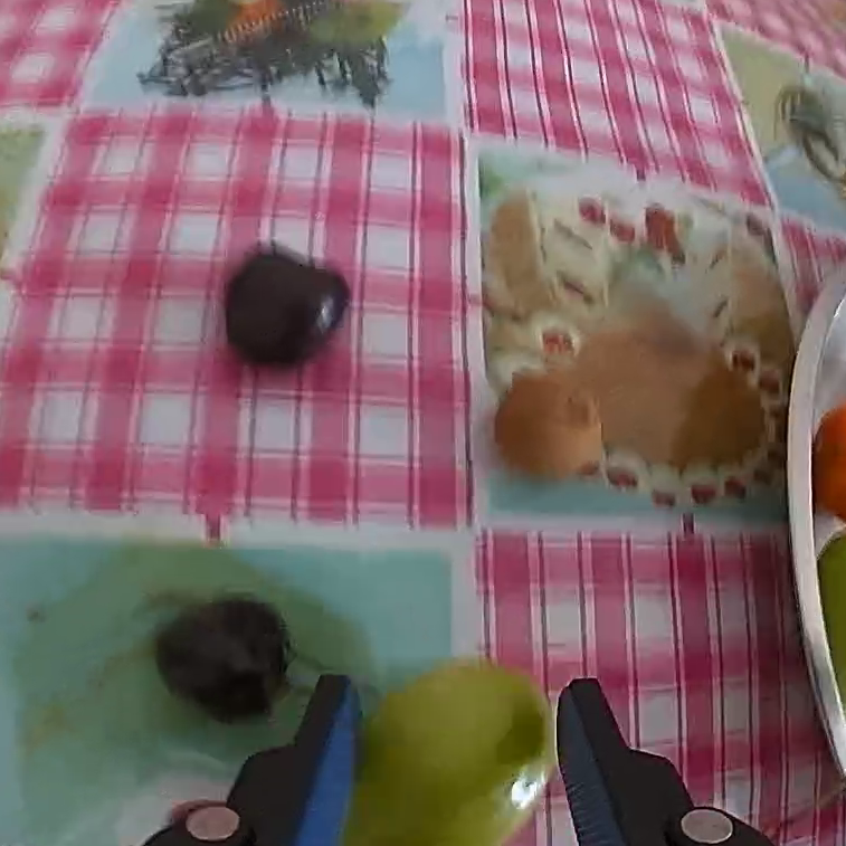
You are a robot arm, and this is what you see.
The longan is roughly 2.5cm across.
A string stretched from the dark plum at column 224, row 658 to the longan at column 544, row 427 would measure 8.4cm.
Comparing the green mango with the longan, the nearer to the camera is the green mango.
